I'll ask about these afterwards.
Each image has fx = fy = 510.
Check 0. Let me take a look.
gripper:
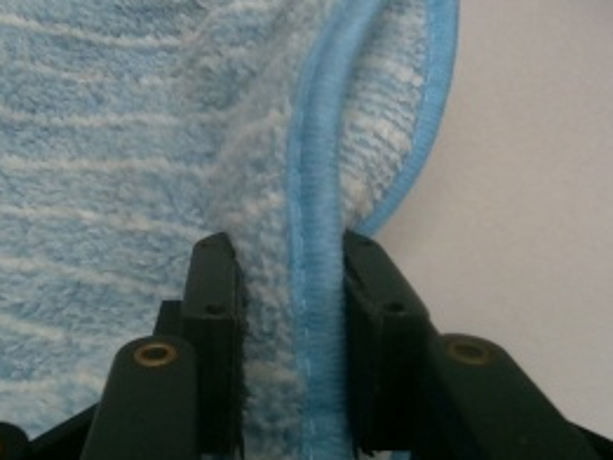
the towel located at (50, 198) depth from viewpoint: 13.0 centimetres
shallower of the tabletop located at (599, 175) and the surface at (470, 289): The surface at (470, 289)
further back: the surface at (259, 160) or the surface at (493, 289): The surface at (493, 289)
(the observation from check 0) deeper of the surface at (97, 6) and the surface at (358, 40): The surface at (97, 6)
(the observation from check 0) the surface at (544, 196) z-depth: 18.8 centimetres
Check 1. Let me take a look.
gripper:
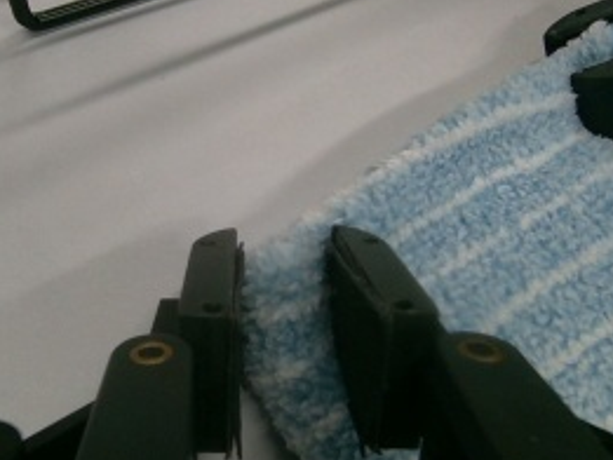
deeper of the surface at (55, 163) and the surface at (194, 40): The surface at (194, 40)
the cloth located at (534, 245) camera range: 11.7 centimetres
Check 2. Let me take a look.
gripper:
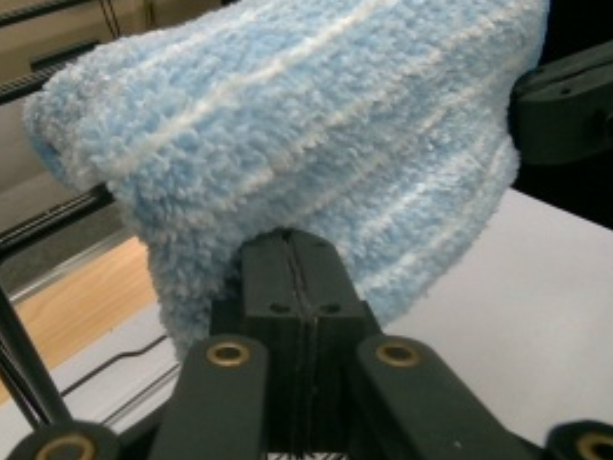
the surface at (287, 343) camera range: 7.8 centimetres
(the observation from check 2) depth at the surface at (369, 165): 11.8 centimetres
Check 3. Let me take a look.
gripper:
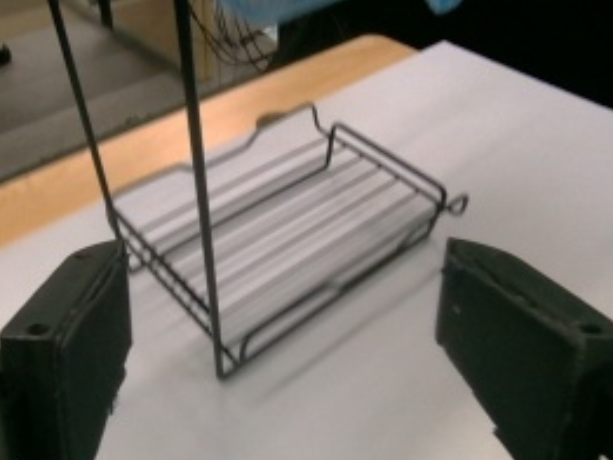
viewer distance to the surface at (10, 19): 119.6 centimetres
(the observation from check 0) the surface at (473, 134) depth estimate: 19.2 centimetres
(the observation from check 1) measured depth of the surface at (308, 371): 9.0 centimetres
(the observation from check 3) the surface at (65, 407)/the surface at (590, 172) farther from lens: The surface at (590, 172)
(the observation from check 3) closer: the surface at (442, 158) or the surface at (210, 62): The surface at (442, 158)
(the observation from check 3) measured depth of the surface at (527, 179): 46.0 centimetres
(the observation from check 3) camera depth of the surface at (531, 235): 40.9 centimetres
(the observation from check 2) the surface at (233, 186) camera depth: 9.4 centimetres
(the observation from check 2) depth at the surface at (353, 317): 7.9 centimetres
